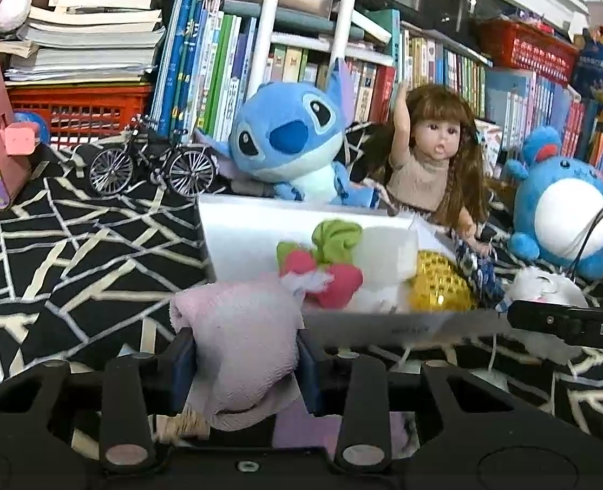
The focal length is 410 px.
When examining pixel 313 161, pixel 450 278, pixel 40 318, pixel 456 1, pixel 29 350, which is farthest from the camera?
pixel 456 1

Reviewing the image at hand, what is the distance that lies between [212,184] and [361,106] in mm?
272

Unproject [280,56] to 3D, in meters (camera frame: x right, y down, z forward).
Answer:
(-0.026, -0.287, 0.569)

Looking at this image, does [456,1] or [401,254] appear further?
[456,1]

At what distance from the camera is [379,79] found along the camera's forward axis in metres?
0.607

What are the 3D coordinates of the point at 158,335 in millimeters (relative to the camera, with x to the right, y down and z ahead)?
(-100, 65, 271)

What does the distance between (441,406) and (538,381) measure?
0.326m

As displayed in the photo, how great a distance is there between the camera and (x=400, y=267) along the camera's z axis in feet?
1.266

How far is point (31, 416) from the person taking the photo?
0.190ft

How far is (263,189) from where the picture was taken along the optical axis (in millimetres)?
573

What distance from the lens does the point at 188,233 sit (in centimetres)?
43.3

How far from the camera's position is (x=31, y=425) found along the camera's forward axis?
5.5cm

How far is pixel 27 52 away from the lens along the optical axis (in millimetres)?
386

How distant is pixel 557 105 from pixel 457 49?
11.07 inches

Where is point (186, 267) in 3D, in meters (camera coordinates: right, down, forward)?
(-0.106, 0.021, 0.365)

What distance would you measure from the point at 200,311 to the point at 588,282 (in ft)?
2.293

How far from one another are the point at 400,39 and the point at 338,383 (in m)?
0.685

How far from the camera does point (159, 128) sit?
0.540 metres

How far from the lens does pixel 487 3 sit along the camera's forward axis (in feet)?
2.541

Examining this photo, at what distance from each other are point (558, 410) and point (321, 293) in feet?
0.792

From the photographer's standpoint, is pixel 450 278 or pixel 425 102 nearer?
pixel 450 278

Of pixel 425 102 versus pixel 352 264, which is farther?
pixel 425 102

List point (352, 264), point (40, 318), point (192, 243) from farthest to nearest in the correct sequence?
point (192, 243)
point (352, 264)
point (40, 318)
